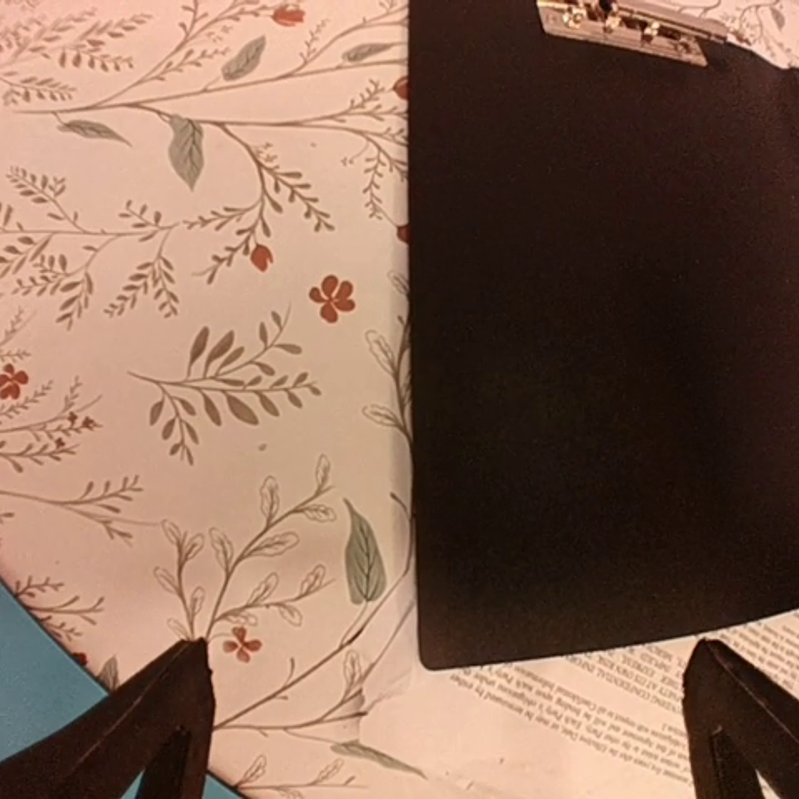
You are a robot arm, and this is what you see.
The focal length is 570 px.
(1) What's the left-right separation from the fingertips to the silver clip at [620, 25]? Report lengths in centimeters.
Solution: Probably 9.3 centimeters right.
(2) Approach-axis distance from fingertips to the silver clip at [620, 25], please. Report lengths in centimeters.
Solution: Estimated 25.7 centimeters.
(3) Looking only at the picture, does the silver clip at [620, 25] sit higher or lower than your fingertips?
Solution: In the picture, the silver clip at [620, 25] appears higher than the fingertips.
